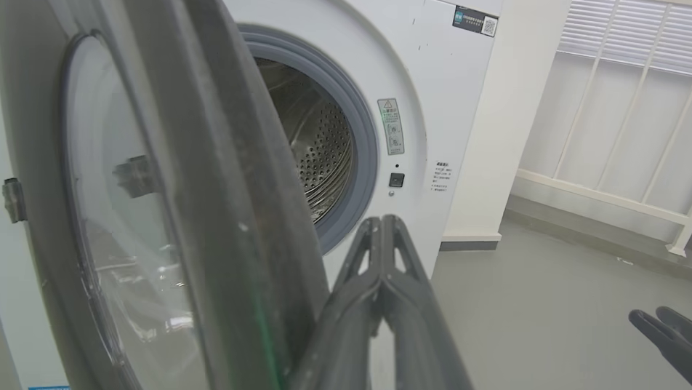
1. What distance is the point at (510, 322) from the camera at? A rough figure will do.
98 cm
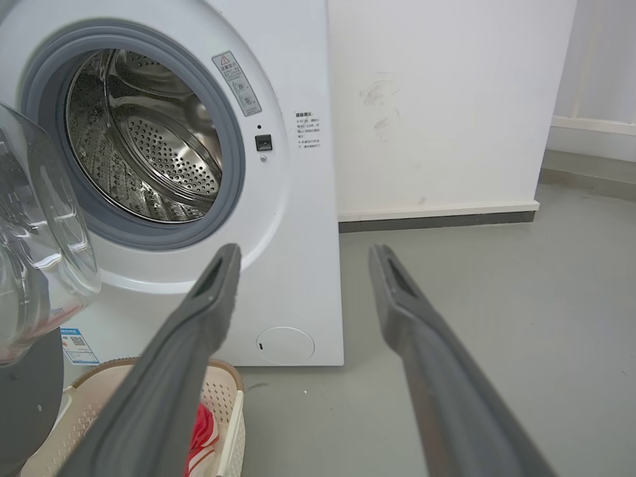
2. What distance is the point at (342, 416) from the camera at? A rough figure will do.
62 cm
